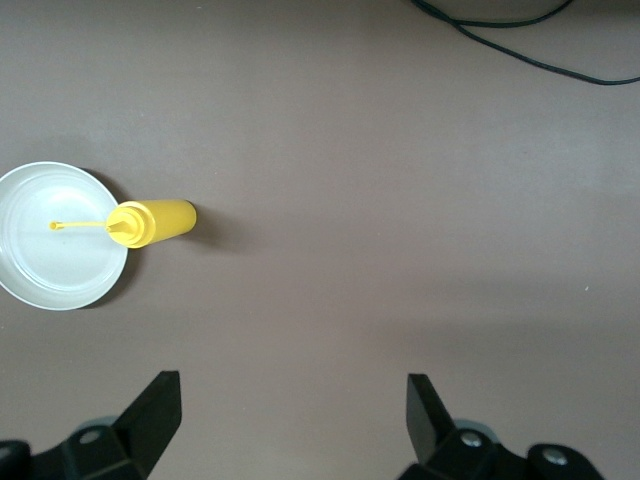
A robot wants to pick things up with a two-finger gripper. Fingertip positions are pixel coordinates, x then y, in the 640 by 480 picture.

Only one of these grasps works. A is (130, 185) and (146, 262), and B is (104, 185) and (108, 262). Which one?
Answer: A

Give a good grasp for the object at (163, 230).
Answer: [[134, 191], [146, 255]]

